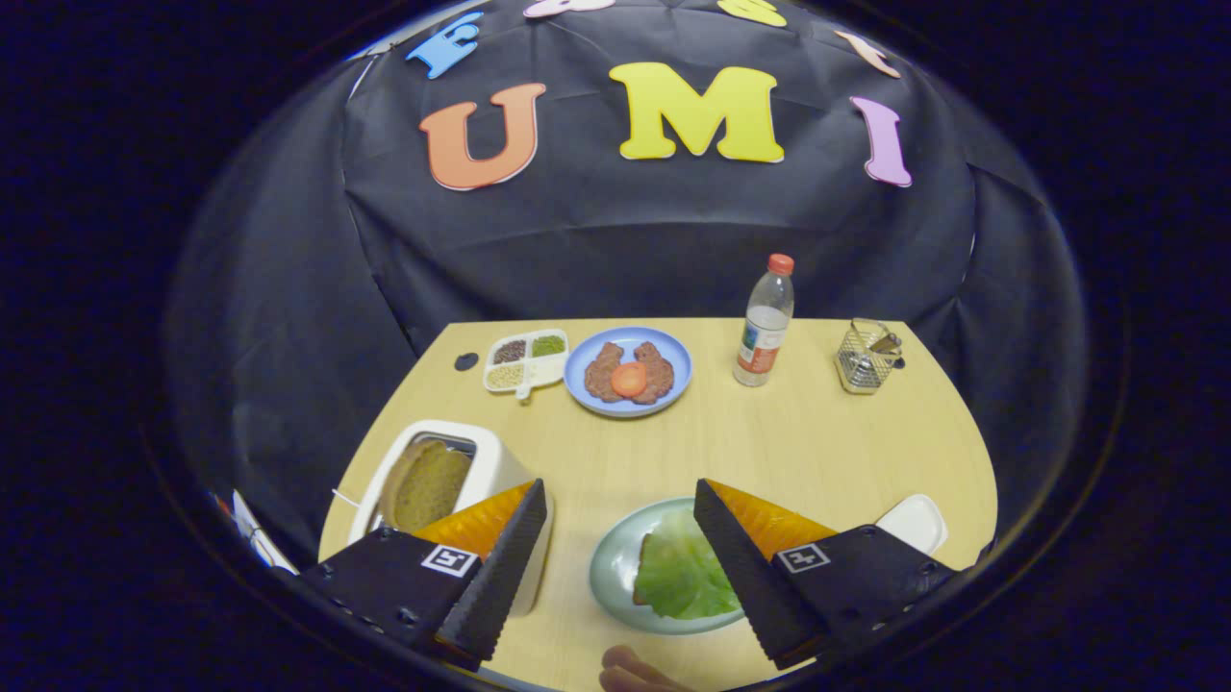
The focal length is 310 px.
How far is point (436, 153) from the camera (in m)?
0.470
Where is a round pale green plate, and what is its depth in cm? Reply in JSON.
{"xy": [617, 554], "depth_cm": 25.9}
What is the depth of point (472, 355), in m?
0.589
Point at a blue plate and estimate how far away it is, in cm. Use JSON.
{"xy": [626, 337], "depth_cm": 56.9}
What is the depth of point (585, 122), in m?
0.468
